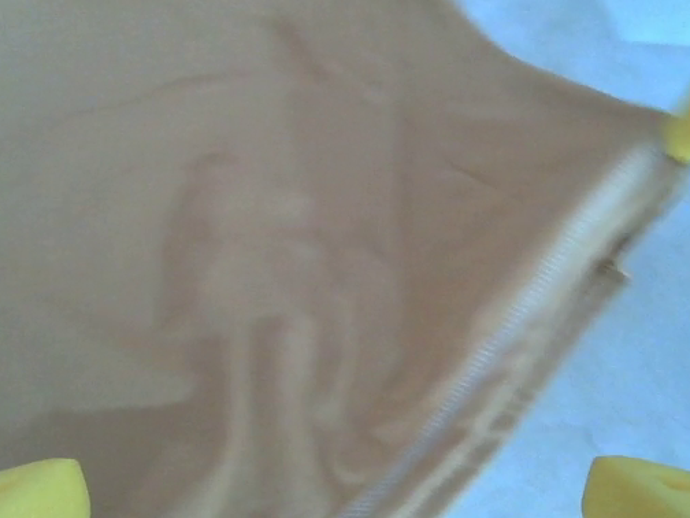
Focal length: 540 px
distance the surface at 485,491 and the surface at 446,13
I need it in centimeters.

30.0 centimeters

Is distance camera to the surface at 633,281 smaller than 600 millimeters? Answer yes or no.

yes

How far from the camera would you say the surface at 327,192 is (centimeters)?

26.1 centimeters

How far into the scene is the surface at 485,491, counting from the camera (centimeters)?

22.6 centimeters

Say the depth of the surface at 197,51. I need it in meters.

0.266 meters

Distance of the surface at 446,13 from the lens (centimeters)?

36.8 centimeters

